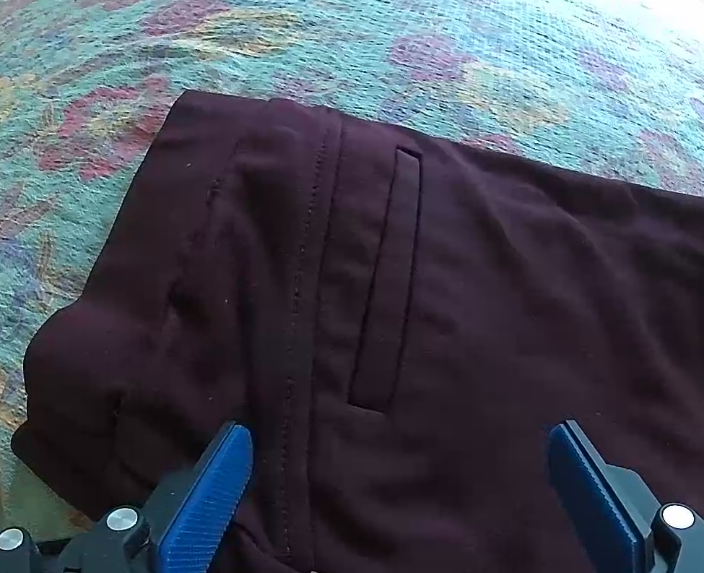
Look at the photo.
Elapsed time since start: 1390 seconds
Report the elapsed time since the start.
1390 seconds
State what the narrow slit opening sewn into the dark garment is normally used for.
It is a pocket, normally used for holding small items.
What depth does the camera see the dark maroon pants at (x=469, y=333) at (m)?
0.139
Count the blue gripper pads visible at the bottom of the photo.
There are two blue gripper pads.
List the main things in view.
A dark maroon garment, a floral-patterned cloth and two blue-padded gripper fingers are in view.
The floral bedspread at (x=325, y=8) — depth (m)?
0.271
